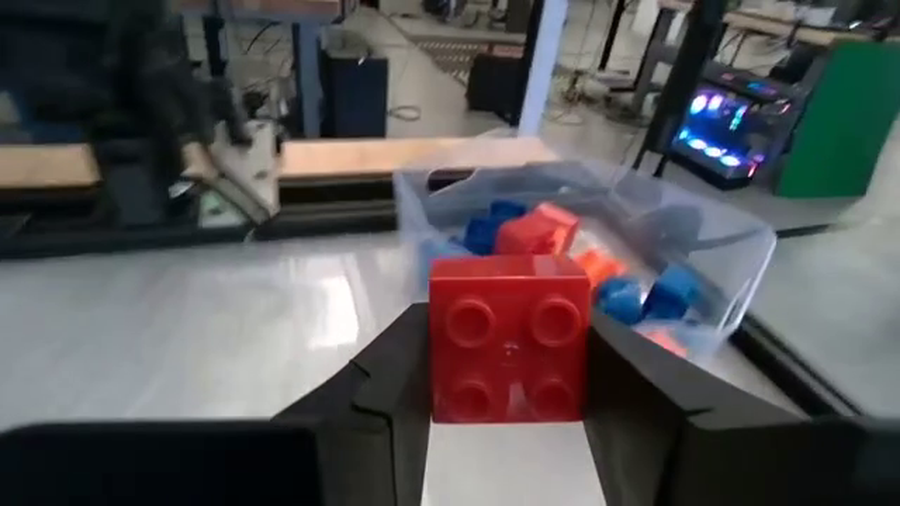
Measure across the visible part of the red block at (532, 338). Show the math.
True size ≈ 3.0 cm
Edge pixels: (431, 338), (587, 338)
Size in pixels = 587 − 431 = 156 px
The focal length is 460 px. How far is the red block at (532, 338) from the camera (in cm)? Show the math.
Distance = focal length × true size / size in pixels = 460 × 3.0 / 156 = 8.8 cm
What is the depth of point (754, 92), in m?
2.366
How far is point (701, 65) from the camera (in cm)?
201.1
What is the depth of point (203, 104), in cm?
28.6
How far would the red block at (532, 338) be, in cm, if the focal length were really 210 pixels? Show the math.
Distance = focal length × true size / size in pixels = 210 × 3.0 / 156 = 4.0 cm
